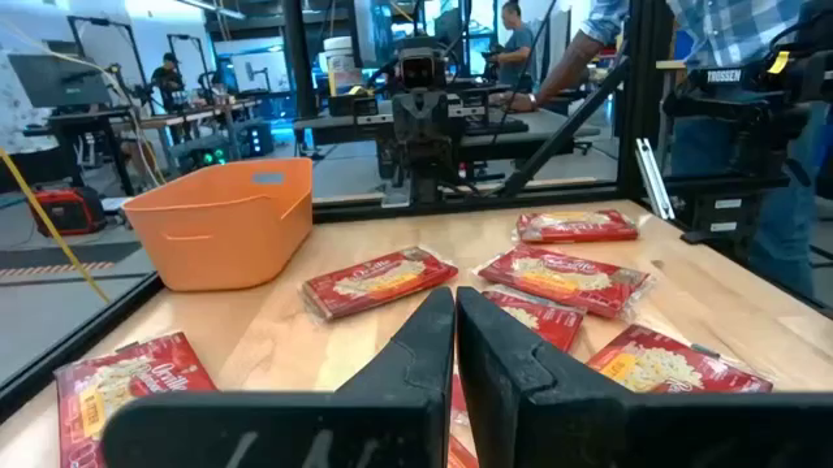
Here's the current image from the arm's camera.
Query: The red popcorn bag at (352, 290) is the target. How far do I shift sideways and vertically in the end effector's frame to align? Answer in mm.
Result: Left by 89 mm, down by 166 mm.
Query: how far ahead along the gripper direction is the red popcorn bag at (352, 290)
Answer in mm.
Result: About 336 mm.
